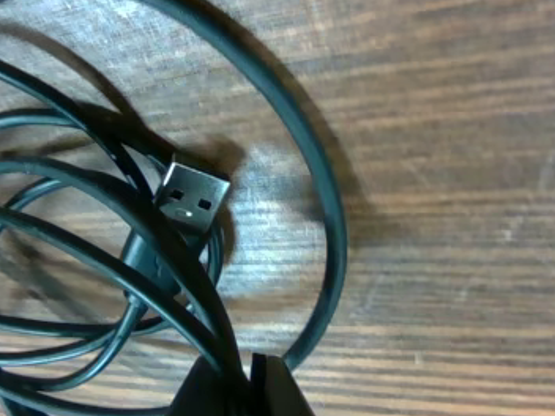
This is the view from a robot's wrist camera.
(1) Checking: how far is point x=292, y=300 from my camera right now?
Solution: 120 millimetres.
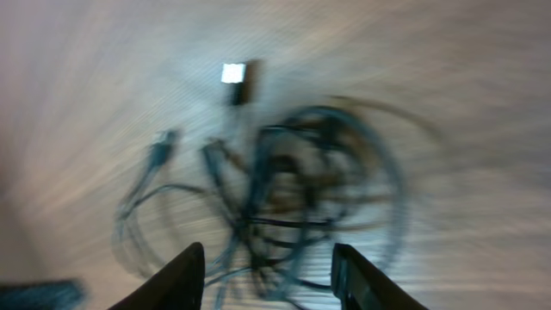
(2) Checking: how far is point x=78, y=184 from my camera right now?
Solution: 413 millimetres.
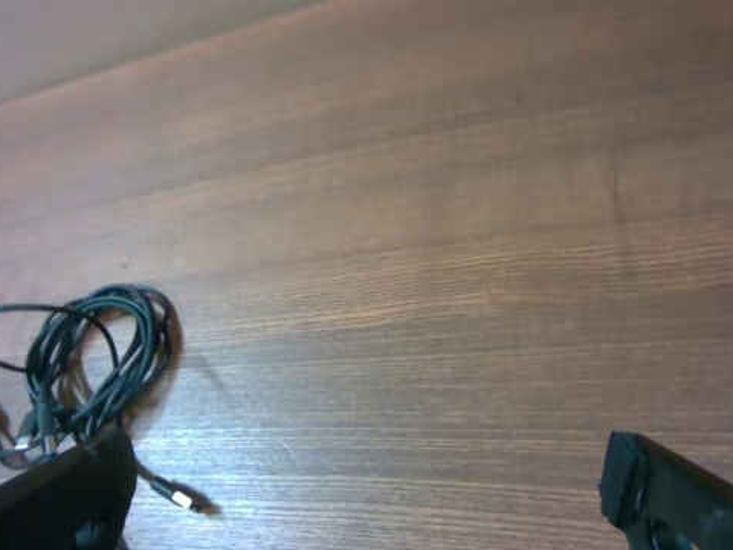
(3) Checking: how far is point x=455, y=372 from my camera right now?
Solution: 259 millimetres.
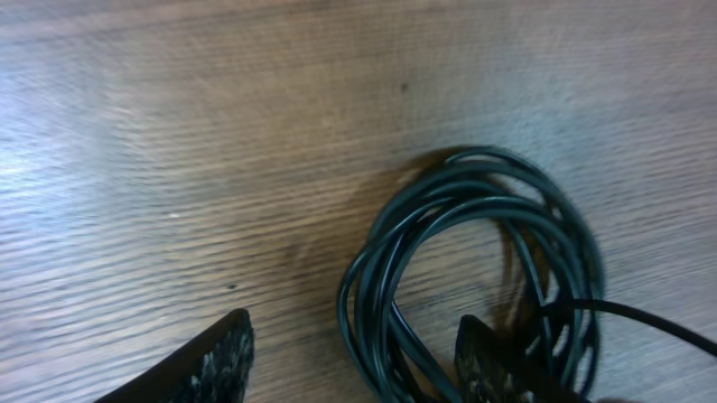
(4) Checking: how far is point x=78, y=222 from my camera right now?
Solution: 104 millimetres.
